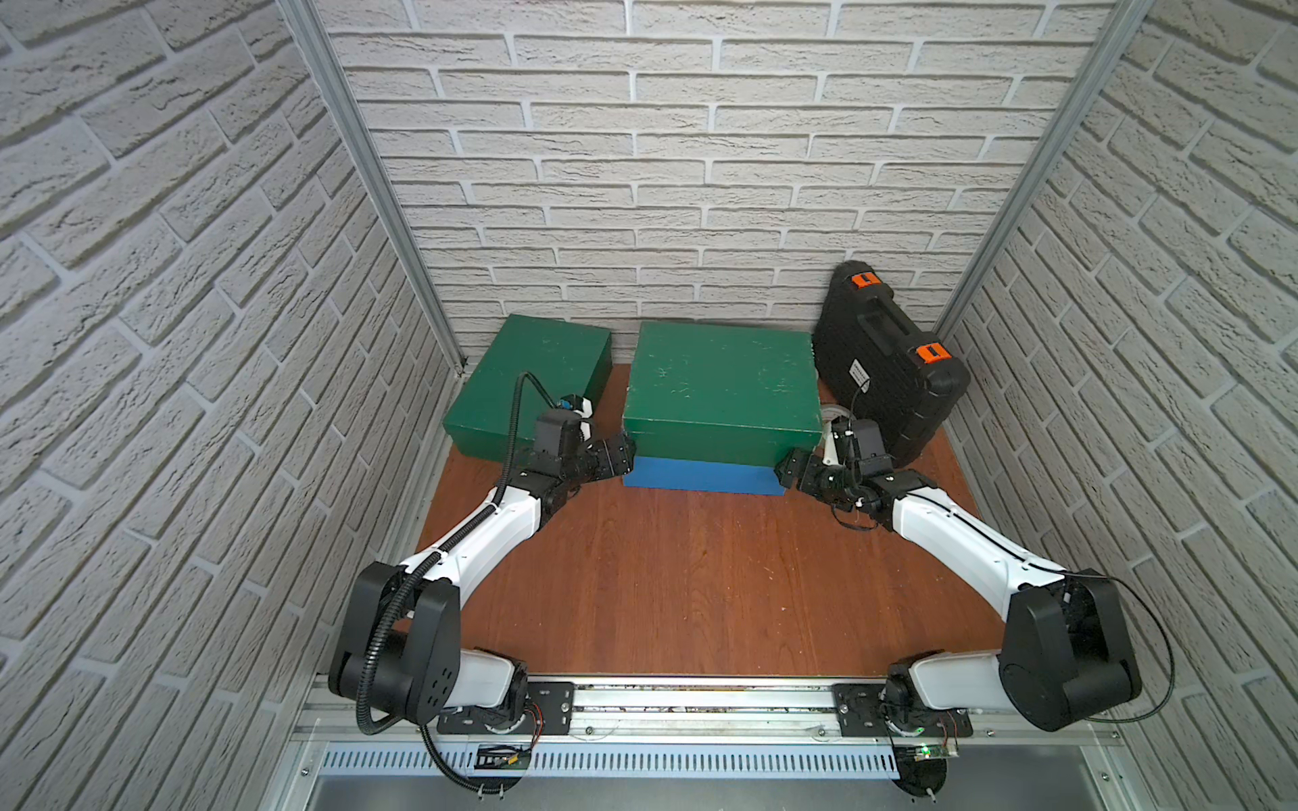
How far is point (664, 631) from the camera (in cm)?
83.7
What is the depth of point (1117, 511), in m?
0.732
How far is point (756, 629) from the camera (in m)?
0.837
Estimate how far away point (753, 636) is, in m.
0.834
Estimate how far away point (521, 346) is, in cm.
110.3
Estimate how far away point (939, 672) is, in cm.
60.6
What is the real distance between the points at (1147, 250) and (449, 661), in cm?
101.0
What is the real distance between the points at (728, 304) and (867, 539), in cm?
59.2
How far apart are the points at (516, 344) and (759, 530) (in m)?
0.666
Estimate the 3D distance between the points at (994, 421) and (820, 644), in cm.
59.2
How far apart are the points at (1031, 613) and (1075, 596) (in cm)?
8.5
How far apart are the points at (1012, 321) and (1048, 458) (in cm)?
27.8
